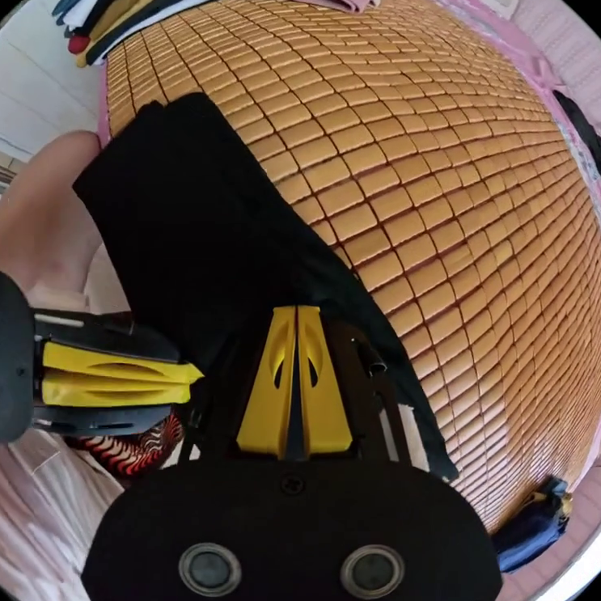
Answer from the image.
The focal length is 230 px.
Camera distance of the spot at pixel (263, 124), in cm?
Approximately 17.0 centimetres.
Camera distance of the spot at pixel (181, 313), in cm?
Approximately 17.1 centimetres.
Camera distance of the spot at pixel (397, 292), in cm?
Approximately 18.0 centimetres.
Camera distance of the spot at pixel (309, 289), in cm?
Approximately 17.2 centimetres.
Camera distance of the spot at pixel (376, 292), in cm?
Approximately 17.9 centimetres.
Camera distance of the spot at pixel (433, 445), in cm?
Approximately 18.1 centimetres.
